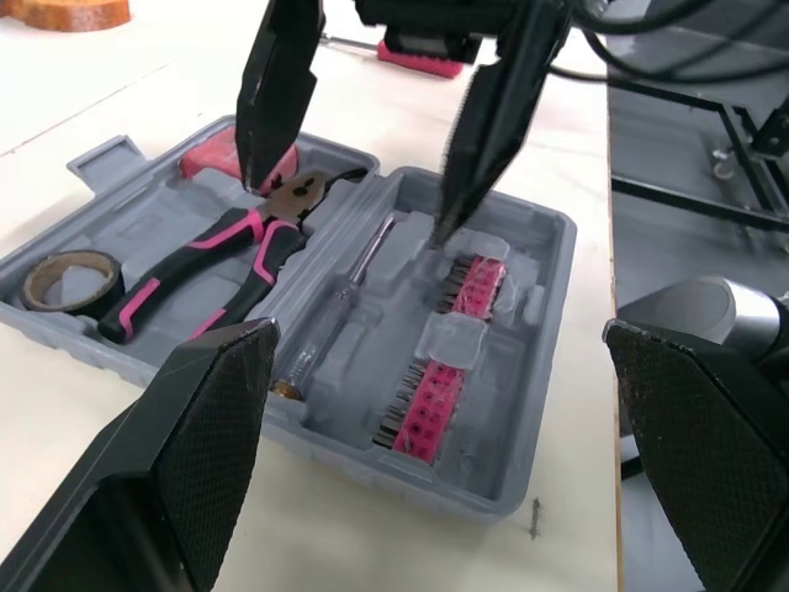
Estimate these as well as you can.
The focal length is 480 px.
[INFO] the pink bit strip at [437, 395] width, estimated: 1.7 cm
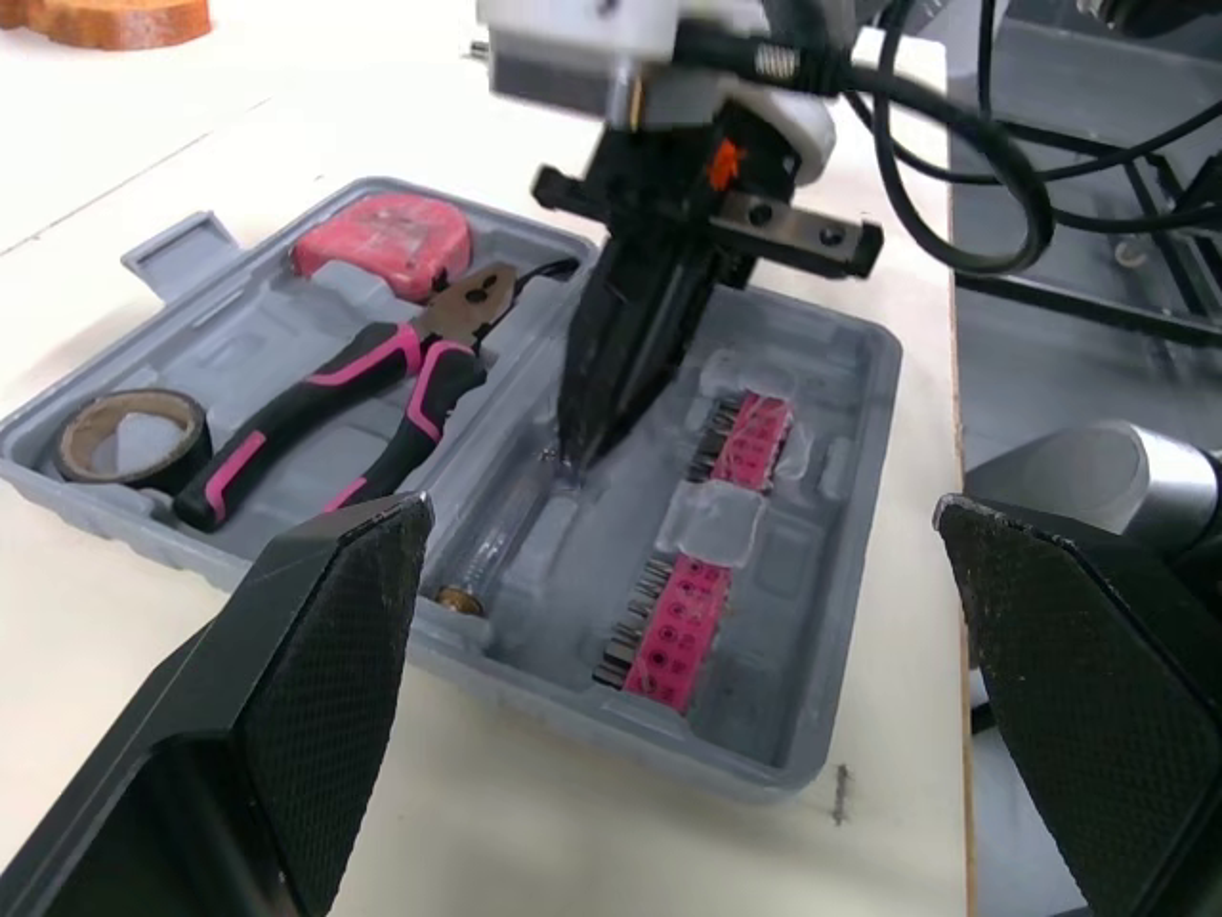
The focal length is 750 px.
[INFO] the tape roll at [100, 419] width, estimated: 4.3 cm
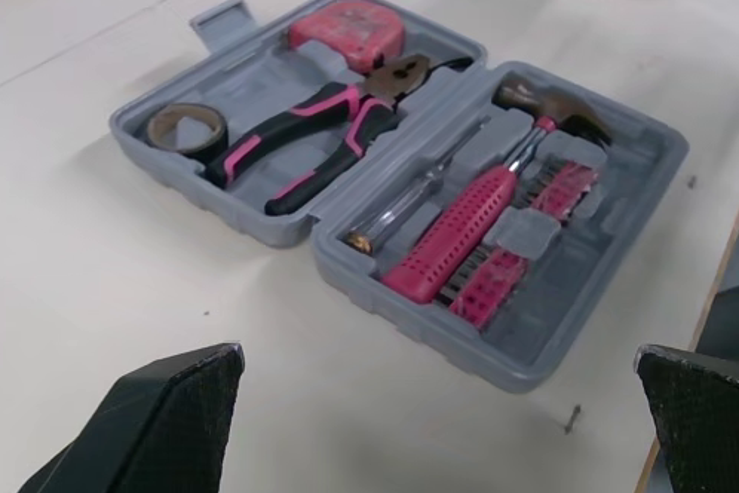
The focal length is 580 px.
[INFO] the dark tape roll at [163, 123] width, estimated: 4.3 cm
